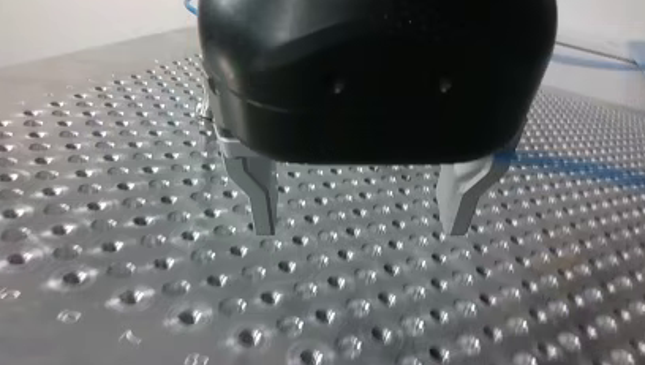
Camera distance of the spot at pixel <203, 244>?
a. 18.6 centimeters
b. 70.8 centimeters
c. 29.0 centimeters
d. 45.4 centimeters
a
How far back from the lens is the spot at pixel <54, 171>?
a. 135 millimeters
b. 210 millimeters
b
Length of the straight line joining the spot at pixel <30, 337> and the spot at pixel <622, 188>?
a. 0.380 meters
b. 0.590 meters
a
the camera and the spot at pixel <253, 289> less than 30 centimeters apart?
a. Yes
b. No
a
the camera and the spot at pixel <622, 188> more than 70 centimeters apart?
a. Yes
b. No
b
